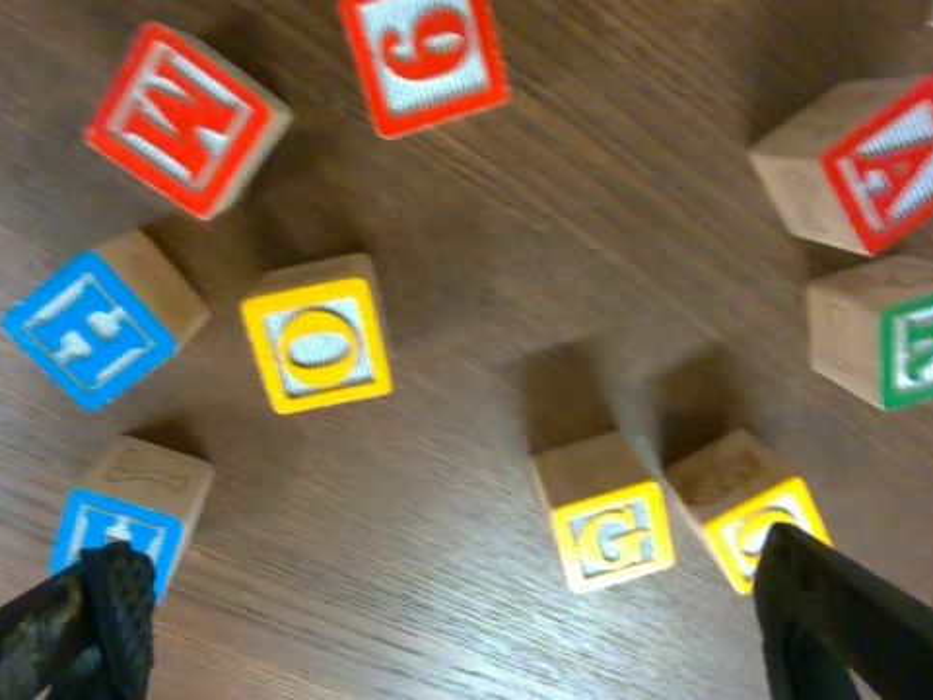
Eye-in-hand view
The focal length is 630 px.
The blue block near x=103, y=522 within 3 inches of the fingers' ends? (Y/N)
N
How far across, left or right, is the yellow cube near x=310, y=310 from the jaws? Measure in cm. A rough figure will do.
left: 3 centimetres
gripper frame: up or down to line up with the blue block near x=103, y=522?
down
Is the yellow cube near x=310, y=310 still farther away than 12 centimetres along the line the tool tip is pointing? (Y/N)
N
